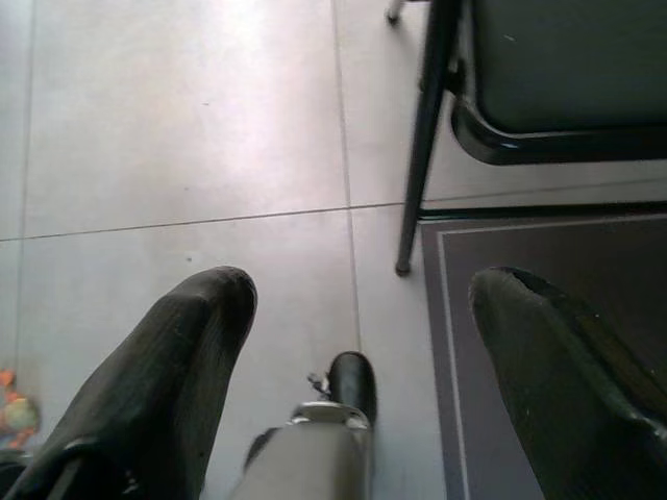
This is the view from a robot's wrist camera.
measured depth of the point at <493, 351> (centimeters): 9.3
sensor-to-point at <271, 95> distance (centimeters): 68.9
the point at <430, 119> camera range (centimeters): 27.1
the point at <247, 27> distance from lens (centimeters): 70.5
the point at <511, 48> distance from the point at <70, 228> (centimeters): 71.8
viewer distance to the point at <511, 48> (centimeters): 24.2
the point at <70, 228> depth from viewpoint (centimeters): 70.4
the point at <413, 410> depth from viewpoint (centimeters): 61.2
